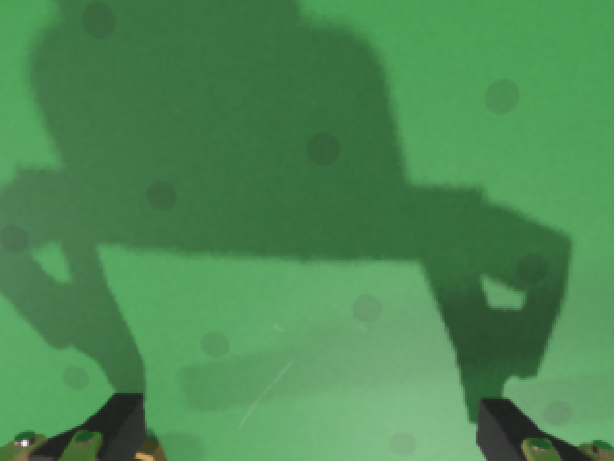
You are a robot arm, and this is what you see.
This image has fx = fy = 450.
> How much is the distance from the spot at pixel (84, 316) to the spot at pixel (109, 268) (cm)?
roughly 2 cm
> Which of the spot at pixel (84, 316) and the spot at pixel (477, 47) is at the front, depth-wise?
the spot at pixel (477, 47)
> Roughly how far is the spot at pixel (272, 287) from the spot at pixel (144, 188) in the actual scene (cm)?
roughly 5 cm
